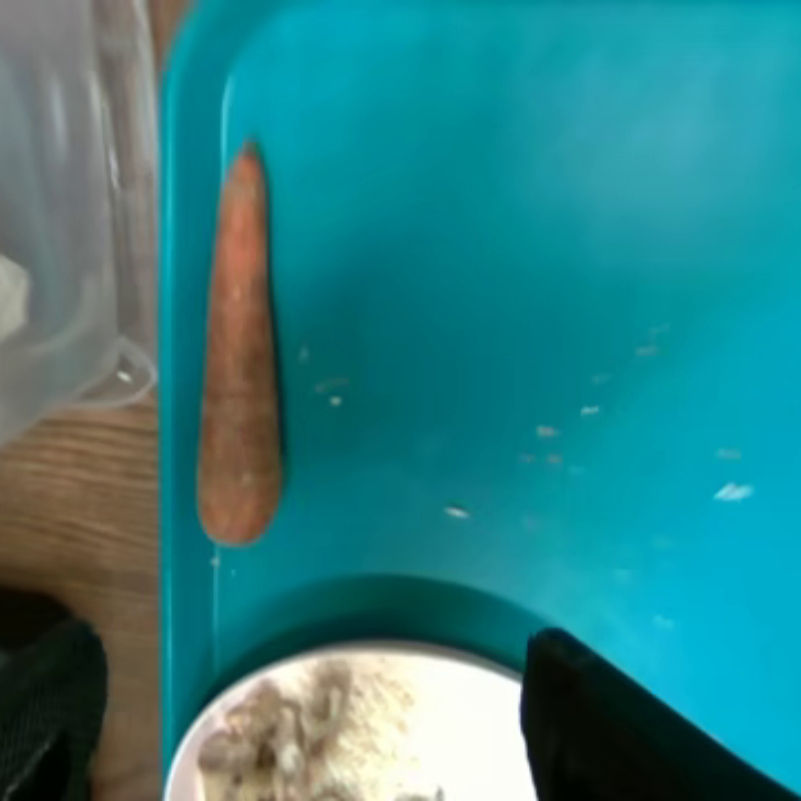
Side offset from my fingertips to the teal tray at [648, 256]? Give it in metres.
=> 0.097 m to the right
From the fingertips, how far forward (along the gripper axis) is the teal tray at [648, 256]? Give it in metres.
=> ~0.134 m
